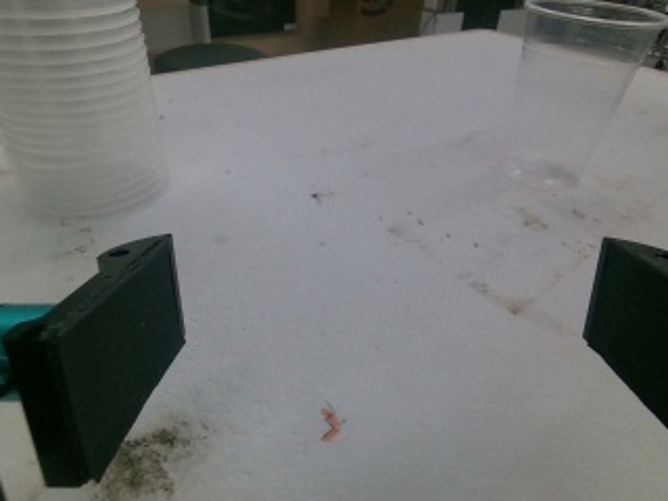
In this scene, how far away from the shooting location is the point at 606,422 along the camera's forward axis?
0.145 m

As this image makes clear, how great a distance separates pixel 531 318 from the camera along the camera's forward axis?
0.182m

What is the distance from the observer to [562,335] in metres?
0.175

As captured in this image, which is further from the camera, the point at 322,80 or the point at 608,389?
the point at 322,80

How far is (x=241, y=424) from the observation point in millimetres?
140

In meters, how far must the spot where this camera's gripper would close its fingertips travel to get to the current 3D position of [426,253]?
0.106

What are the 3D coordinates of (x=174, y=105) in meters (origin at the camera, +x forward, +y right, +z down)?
(0.349, -0.122, -0.111)

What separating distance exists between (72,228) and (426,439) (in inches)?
7.29

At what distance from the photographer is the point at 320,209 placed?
0.240 metres

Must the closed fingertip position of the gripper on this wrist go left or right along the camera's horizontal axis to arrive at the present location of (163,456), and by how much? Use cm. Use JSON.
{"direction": "left", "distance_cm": 6.1}

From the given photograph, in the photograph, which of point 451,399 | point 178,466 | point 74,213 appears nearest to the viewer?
point 178,466

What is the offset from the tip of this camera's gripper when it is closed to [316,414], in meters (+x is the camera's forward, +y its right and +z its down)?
(0.030, -0.017, 0.045)

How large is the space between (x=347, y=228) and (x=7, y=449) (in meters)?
0.155

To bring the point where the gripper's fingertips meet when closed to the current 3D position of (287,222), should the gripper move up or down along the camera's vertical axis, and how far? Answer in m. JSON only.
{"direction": "up", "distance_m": 0.022}

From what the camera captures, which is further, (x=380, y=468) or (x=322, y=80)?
(x=322, y=80)

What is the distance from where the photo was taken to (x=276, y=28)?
2.704m

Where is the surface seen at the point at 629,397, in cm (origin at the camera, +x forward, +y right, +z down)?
(15.3, 10.2, 5.1)

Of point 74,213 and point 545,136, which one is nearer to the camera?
point 74,213

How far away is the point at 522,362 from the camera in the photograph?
0.164 metres

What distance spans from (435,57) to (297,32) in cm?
254.4

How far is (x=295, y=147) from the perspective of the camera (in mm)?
301

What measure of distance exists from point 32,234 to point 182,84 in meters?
0.222

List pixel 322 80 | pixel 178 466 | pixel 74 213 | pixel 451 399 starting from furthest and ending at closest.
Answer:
pixel 322 80
pixel 74 213
pixel 451 399
pixel 178 466

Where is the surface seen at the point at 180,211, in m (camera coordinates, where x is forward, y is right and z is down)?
(0.233, -0.078, -0.020)

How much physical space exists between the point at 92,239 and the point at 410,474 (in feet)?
0.564

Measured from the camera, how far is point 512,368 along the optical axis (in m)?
0.161

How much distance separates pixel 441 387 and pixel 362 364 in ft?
0.093
